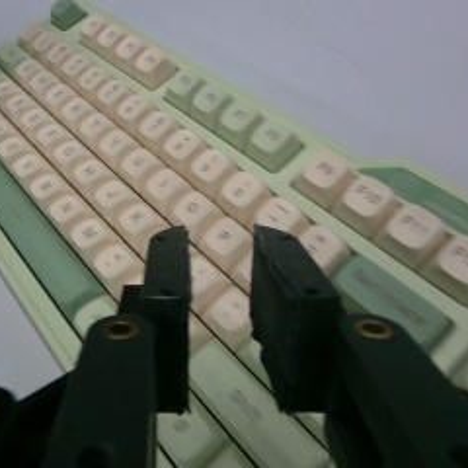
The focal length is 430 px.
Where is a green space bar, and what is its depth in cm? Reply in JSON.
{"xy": [73, 287], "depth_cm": 16.5}
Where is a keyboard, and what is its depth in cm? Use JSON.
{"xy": [92, 143], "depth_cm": 20.9}
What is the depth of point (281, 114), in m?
0.23
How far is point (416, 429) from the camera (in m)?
0.05
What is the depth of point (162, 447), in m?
0.13
